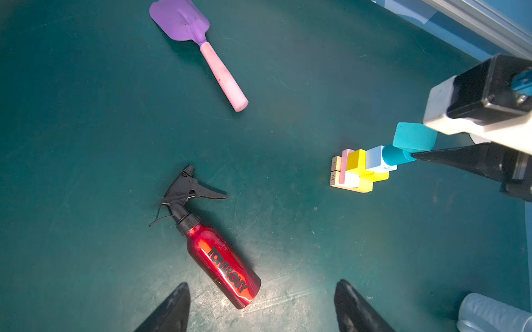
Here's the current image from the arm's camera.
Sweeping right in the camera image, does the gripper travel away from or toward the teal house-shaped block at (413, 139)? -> Toward
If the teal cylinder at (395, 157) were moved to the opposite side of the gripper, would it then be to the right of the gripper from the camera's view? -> No
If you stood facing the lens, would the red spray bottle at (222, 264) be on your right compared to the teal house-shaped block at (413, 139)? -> Yes
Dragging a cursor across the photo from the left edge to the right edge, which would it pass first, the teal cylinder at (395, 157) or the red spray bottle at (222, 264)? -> The red spray bottle
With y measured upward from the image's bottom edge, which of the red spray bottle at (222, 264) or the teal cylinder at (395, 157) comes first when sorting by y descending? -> The teal cylinder
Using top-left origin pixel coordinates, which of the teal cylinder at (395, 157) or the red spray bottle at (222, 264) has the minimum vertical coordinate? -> The teal cylinder
